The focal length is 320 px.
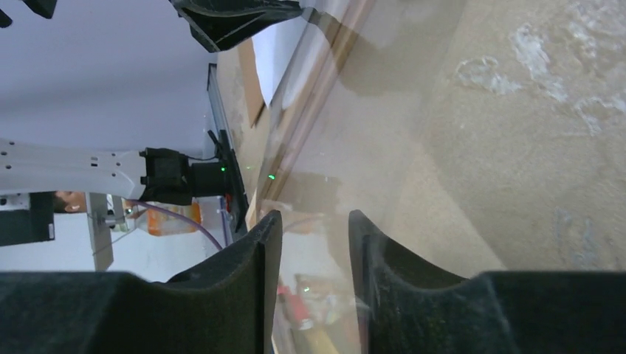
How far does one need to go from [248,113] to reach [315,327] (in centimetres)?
29.1

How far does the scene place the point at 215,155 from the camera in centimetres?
63.9

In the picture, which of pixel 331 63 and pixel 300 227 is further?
pixel 300 227

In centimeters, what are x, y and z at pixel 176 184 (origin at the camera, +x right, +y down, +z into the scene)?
(-22.7, 0.4, 50.8)

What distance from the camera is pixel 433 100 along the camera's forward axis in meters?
0.159

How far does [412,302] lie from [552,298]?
17 mm

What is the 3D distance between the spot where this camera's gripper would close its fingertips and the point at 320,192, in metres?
0.131

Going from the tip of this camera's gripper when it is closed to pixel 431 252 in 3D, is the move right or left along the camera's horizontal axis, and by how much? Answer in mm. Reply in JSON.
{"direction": "right", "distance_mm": 61}

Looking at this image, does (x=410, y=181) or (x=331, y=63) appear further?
(x=331, y=63)

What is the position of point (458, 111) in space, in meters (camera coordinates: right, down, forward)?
(0.064, -0.032, 0.146)

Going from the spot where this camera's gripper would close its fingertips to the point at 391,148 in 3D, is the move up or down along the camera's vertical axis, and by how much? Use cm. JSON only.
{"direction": "up", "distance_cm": 3.5}

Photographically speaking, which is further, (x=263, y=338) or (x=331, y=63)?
(x=331, y=63)

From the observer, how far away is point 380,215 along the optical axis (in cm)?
20.5

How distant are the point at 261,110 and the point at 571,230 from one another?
0.356 meters

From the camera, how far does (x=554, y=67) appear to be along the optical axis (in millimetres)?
109

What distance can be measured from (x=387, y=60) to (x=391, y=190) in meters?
0.077

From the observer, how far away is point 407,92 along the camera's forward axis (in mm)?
174

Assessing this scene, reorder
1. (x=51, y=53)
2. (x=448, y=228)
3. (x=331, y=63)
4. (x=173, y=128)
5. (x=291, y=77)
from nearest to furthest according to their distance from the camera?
(x=448, y=228) < (x=331, y=63) < (x=291, y=77) < (x=51, y=53) < (x=173, y=128)

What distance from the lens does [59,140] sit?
29.25 inches

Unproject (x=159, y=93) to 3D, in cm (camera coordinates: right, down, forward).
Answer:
(-36.6, -20.5, 73.2)

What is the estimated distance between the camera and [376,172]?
0.206 metres

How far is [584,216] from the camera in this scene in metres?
0.105

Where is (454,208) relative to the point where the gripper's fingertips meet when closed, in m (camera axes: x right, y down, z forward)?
(0.066, -0.003, 0.003)

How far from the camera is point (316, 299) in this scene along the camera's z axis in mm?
306

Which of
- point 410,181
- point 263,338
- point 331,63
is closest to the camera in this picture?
point 263,338
